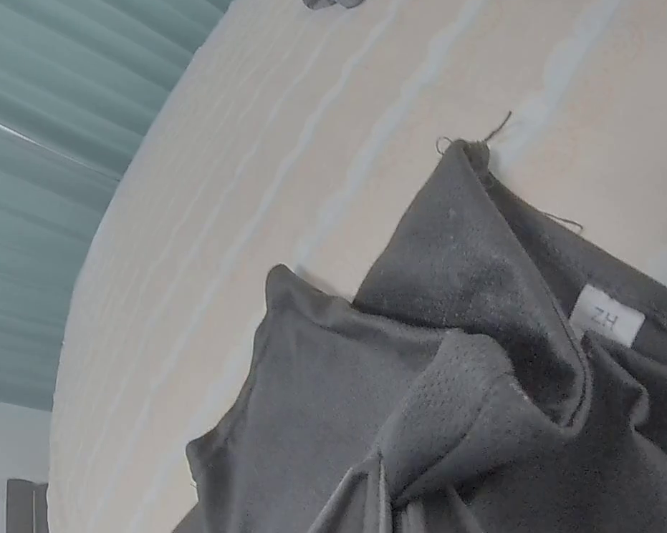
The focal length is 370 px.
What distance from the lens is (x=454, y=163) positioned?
127mm

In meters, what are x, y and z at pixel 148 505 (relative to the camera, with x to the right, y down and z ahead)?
(-0.161, 0.199, 0.267)

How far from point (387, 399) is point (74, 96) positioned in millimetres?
1629

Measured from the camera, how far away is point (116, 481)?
1.129 ft

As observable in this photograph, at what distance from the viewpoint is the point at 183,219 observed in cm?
40.0

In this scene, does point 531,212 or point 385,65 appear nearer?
point 531,212

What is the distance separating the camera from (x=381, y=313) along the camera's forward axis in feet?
0.464

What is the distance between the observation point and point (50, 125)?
1.225 metres

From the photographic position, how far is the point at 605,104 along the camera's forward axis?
0.107 meters

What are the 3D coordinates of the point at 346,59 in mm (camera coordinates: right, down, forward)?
(7, -153, 253)

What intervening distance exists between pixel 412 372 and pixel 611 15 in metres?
0.170

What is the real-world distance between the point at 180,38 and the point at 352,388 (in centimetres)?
152.7

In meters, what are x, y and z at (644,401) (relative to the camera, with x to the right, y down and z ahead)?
(0.076, 0.034, 0.069)

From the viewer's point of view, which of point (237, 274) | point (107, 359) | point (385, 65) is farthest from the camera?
point (107, 359)

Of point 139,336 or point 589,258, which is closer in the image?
point 589,258

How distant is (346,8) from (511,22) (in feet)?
0.652

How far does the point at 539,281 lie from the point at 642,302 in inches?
1.18

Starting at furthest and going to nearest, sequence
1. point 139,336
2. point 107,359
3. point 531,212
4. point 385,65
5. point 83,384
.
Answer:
point 83,384 > point 107,359 > point 139,336 > point 385,65 > point 531,212

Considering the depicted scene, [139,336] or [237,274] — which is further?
[139,336]

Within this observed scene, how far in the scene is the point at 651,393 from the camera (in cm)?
7.0

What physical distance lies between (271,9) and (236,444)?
590 millimetres

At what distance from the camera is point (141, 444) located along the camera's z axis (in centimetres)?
30.8

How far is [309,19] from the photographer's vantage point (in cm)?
35.5
